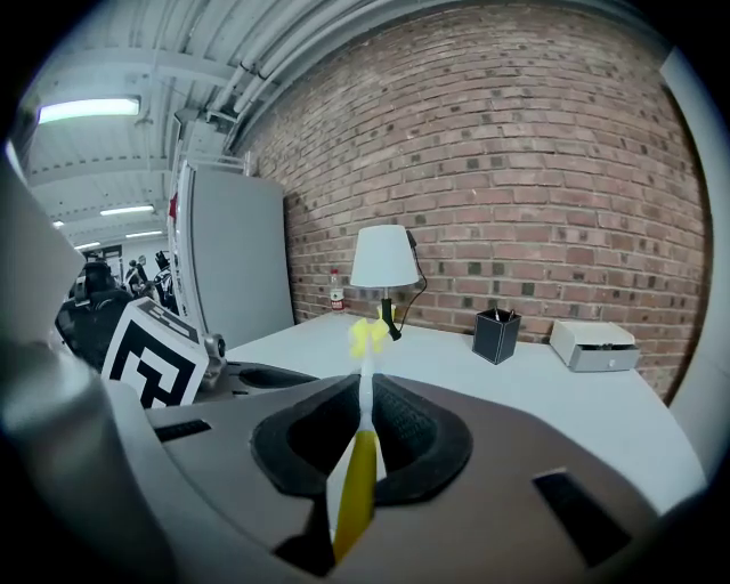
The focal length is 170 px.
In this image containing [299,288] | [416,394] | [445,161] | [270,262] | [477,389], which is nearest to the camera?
[416,394]

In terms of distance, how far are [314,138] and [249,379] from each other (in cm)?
114.9

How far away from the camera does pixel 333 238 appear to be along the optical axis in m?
0.817

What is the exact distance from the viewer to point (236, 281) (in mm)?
724

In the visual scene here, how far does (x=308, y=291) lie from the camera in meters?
0.994

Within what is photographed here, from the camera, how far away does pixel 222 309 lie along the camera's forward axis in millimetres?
669

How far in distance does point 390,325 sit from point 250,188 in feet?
3.125

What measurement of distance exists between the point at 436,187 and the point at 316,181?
62.7cm

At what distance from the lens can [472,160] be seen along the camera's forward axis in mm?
440

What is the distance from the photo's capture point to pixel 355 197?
708mm

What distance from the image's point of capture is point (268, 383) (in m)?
0.170

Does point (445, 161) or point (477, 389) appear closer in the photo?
point (477, 389)

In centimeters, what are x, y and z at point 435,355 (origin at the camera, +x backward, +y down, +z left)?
(-44.9, 18.6, -18.9)

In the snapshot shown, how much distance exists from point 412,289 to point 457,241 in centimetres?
23.9

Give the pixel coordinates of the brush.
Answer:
[356, 484]

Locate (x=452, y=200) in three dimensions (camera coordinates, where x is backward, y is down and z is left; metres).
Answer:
(-0.509, -0.299, -0.284)

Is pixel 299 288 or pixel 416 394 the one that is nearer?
pixel 416 394

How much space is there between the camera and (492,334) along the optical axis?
1.218ft
